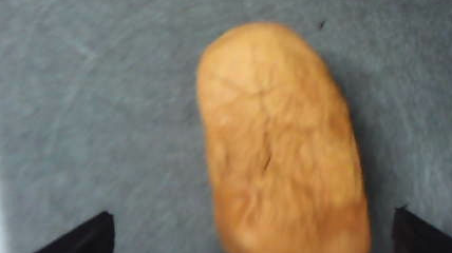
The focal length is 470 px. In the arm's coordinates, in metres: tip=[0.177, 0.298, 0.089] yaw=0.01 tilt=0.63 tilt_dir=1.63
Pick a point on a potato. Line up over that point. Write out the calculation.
Potato: at (281, 157)
Where the gripper would land: (257, 227)
Gap right in the image ≈ 0.007 m
Gap up in the image ≈ 0.021 m
Image right, in the arm's axes = (cos(yaw), sin(yaw)) = (cos(0.01), sin(0.01)) = (1.000, 0.010)
Image up, in the arm's axes = (-sin(yaw), cos(yaw)) = (-0.010, 1.000)
Move = gap right × image right + gap up × image up = 0.007 × (1.000, 0.010) + 0.021 × (-0.010, 1.000) = (0.007, 0.021) m
Goal = tip + move = (0.177, 0.298) + (0.007, 0.021) = (0.184, 0.319) m
Distance to move = √(0.007² + 0.021²) = 0.022 m
Already lined up (within 0.02 m)? 0.022 ≥ 0.02, so no
